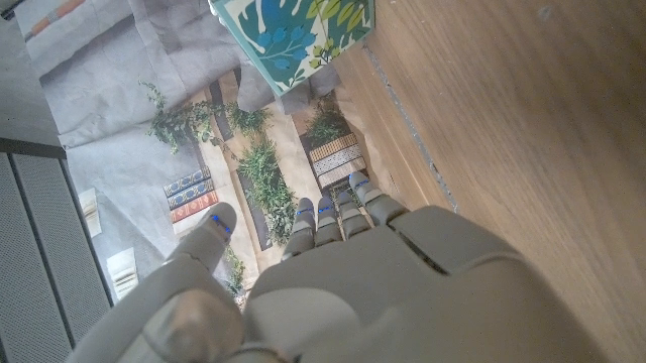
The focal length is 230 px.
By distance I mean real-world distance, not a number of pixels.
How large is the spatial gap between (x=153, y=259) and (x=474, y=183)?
723 mm

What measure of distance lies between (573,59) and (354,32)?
0.185 meters

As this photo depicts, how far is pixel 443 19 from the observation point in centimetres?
14.6

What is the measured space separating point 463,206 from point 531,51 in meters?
0.171

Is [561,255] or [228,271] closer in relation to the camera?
[561,255]

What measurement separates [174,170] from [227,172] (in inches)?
6.18

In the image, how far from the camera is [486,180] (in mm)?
185

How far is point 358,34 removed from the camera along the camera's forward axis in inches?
9.34

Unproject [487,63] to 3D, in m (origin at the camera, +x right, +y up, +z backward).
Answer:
(0.097, 0.065, -0.130)

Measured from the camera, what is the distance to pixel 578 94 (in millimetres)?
94

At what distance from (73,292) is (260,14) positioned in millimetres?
1003

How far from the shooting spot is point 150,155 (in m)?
0.625

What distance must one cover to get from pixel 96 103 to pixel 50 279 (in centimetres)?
52.4

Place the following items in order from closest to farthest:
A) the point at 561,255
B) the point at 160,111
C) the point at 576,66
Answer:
the point at 576,66
the point at 561,255
the point at 160,111

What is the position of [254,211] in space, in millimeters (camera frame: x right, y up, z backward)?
(-160, -57, -573)

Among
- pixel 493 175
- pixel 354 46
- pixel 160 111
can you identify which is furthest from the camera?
pixel 160 111

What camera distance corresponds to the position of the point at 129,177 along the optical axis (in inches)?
25.17

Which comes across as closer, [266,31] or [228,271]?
[266,31]

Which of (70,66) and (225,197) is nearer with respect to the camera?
(225,197)

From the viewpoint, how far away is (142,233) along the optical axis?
0.617 meters

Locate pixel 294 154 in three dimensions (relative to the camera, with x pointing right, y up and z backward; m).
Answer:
(-0.058, 0.072, -0.554)

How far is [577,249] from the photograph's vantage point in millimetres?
132

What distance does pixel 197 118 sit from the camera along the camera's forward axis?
0.602m
